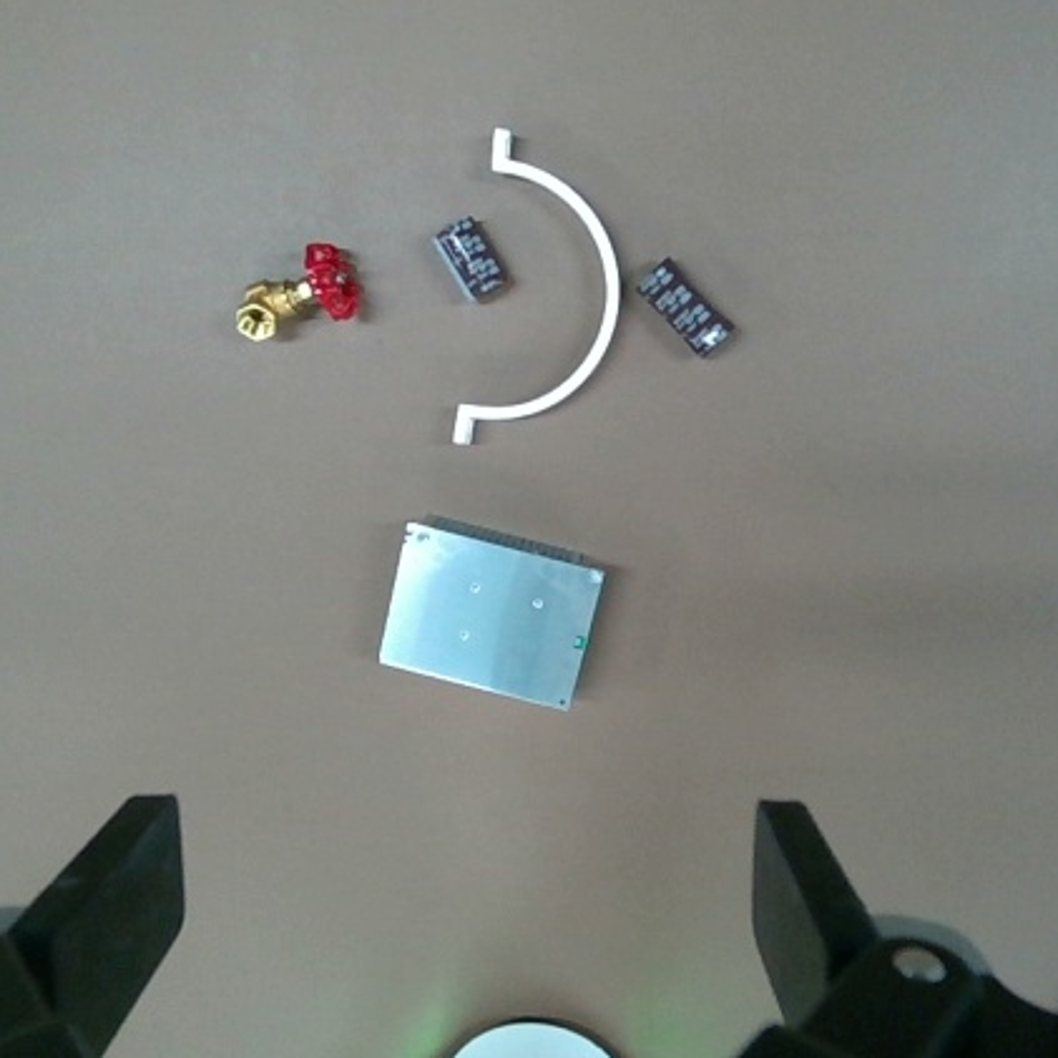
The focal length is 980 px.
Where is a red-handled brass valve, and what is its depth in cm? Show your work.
Position in the image: (327, 287)
Endpoints: (244, 302), (354, 275)
Apparent size = √((354 - 244)² + (302 - 275)²) = 113 px
Physical size ≈ 7.3 cm
Distance from the camera = focal length · physical size / apparent size = 980 · 7.3 / 113 = 63.3 cm
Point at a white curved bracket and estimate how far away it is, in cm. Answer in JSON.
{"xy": [506, 162], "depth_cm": 60.2}
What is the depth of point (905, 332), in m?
0.62
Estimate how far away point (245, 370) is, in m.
0.66
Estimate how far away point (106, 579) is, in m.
0.69
